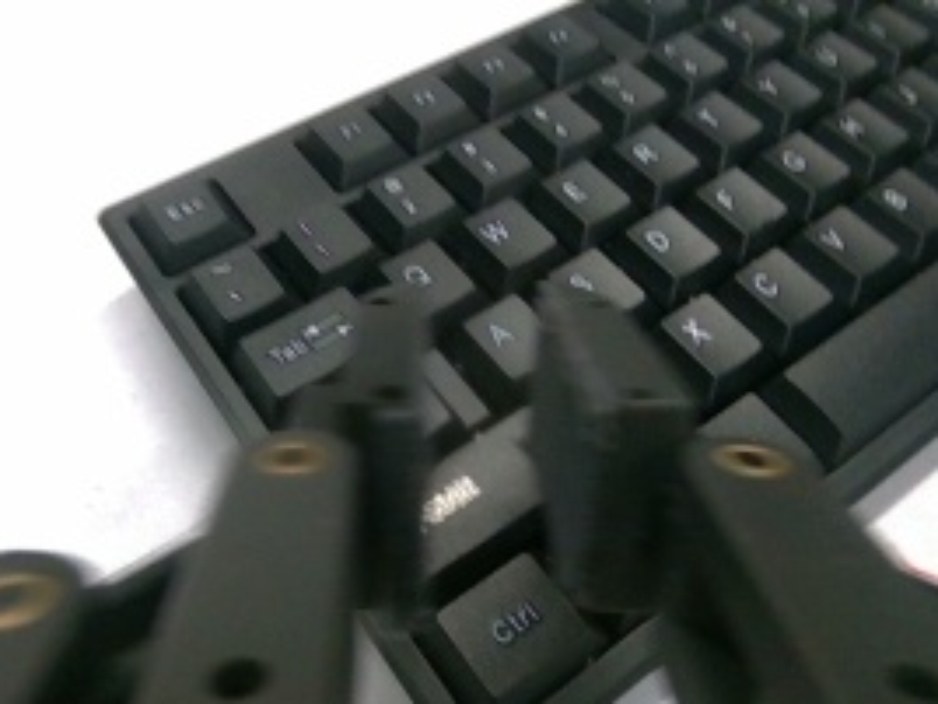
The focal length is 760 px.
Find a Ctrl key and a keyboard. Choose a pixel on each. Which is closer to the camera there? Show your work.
Ctrl key: pixel (505, 639), depth ≈ 10.5 cm
Keyboard: pixel (845, 183), depth ≈ 15.1 cm
Compare the depths: 10.5 < 15.1
Answer: Ctrl key
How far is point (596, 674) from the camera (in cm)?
10.6
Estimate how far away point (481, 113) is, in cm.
16.4
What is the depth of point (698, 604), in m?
0.075
